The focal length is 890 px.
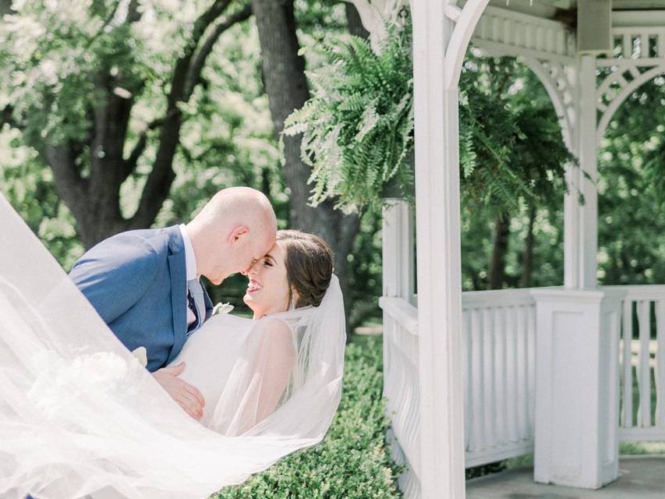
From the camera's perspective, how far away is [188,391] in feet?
9.75

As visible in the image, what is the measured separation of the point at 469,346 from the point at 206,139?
8.48 meters

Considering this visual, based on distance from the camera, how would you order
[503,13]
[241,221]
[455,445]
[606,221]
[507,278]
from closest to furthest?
[241,221] → [455,445] → [503,13] → [606,221] → [507,278]

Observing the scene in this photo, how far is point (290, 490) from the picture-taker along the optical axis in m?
4.19

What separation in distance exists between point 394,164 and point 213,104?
8.66 meters

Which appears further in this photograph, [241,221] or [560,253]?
[560,253]

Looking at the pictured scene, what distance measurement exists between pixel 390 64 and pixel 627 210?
35.6 ft

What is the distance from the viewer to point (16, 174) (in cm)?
1263

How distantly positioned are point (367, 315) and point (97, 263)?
14.0m

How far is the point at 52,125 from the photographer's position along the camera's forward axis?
344 inches

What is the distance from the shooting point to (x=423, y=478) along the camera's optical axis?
13.4ft

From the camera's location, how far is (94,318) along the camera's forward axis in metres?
2.48

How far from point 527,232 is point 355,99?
11.8m

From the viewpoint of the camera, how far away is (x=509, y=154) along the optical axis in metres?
5.13

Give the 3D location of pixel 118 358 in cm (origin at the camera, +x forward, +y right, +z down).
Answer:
(251, -60, 31)

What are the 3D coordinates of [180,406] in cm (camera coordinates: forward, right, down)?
(283, -48, 50)

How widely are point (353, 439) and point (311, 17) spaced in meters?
7.82

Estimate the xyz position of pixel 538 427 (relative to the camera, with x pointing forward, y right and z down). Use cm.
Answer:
(565, 130, 113)

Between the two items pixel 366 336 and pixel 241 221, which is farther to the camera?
pixel 366 336

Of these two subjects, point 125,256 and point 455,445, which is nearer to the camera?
point 125,256

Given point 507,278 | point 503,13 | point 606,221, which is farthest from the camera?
point 507,278

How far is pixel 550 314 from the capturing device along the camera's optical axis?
5.59 m

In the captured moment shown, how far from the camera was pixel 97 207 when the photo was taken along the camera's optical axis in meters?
10.4
